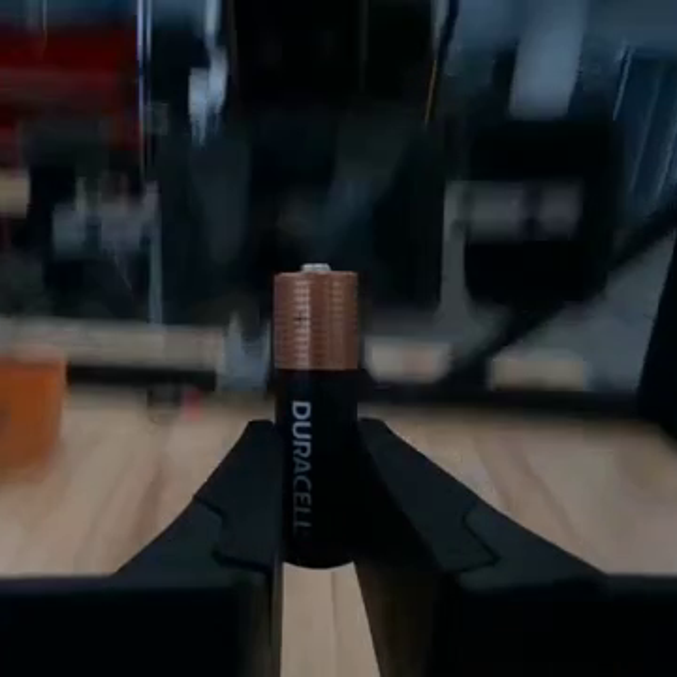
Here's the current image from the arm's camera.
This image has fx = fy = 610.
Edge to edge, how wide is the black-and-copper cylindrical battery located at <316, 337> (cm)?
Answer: 1.2 centimetres
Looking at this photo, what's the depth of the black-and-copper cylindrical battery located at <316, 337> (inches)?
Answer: 3.7 inches
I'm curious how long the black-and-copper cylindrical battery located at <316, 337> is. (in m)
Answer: 0.047 metres
